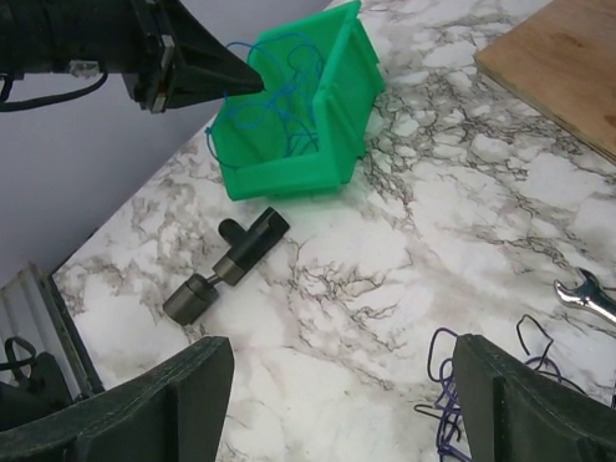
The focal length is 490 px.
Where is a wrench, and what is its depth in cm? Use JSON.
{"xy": [586, 297], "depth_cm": 28.9}
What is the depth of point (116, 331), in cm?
47.4
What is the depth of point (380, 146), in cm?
44.9
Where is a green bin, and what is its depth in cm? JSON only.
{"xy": [256, 168], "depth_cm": 43.7}
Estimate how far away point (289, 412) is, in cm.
33.9
